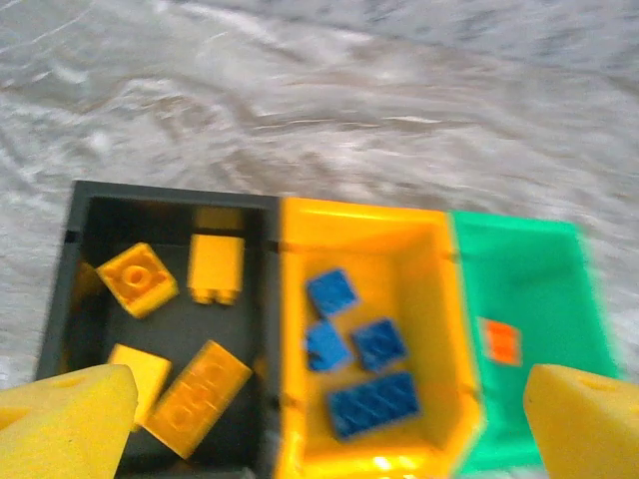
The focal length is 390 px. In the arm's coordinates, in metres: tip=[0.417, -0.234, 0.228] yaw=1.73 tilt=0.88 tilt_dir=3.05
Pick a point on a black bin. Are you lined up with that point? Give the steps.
Black bin: at (100, 216)
Going straight down, the gripper lands at: (258, 397)
Offset right in the picture ≈ -0.101 m
Offset up in the picture ≈ 0.101 m
Picture right, in the arm's axes = (cos(yaw), sin(yaw)) = (cos(1.73), sin(1.73)) = (-0.159, 0.987)
Picture up, in the arm's axes = (-sin(yaw), cos(yaw)) = (-0.987, -0.159)
Move = offset right × picture right + offset up × picture up = -0.101 × (-0.159, 0.987) + 0.101 × (-0.987, -0.159) = (-0.084, -0.116) m
Goal = tip + move = (0.417, -0.234) + (-0.084, -0.116) = (0.333, -0.350) m
Length of the move = √((-0.084)² + (-0.116)²) = 0.143 m
Lined up (within 0.02 m)? 0.143 ≥ 0.02, so no
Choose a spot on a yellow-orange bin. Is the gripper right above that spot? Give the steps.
Yellow-orange bin: at (359, 216)
Going straight down, the gripper lands at: (258, 397)
Offset right in the picture ≈ 0.059 m
Offset up in the picture ≈ 0.114 m
Picture right, in the arm's axes = (cos(yaw), sin(yaw)) = (cos(1.73), sin(1.73)) = (-0.159, 0.987)
Picture up, in the arm's axes = (-sin(yaw), cos(yaw)) = (-0.987, -0.159)
Move = offset right × picture right + offset up × picture up = 0.059 × (-0.159, 0.987) + 0.114 × (-0.987, -0.159) = (-0.122, 0.040) m
Goal = tip + move = (0.417, -0.234) + (-0.122, 0.040) = (0.295, -0.194) m
Length of the move = √((-0.122)² + 0.040²) = 0.128 m
Lined up (within 0.02 m)? 0.128 ≥ 0.02, so no
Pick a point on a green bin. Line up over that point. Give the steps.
Green bin: at (539, 299)
Going straight down, the gripper lands at: (258, 397)
Offset right in the picture ≈ 0.241 m
Offset up in the picture ≈ 0.080 m
Picture right, in the arm's axes = (cos(yaw), sin(yaw)) = (cos(1.73), sin(1.73)) = (-0.159, 0.987)
Picture up, in the arm's axes = (-sin(yaw), cos(yaw)) = (-0.987, -0.159)
Move = offset right × picture right + offset up × picture up = 0.241 × (-0.159, 0.987) + 0.080 × (-0.987, -0.159) = (-0.117, 0.225) m
Goal = tip + move = (0.417, -0.234) + (-0.117, 0.225) = (0.300, -0.009) m
Length of the move = √((-0.117)² + 0.225²) = 0.254 m
Lined up to begin with (within 0.02 m)? 0.254 ≥ 0.02, so no
